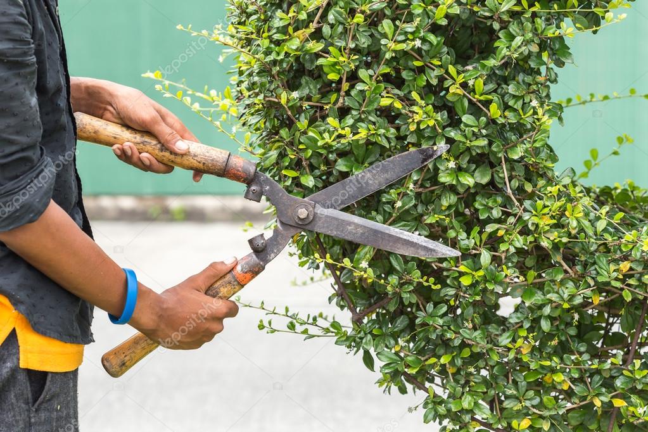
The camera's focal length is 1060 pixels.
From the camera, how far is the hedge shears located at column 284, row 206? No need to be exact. about 1.3 m
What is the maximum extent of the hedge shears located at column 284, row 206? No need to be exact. about 0.5 m
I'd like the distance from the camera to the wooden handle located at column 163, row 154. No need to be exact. about 1.2 m
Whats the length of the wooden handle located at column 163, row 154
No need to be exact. about 0.2 m
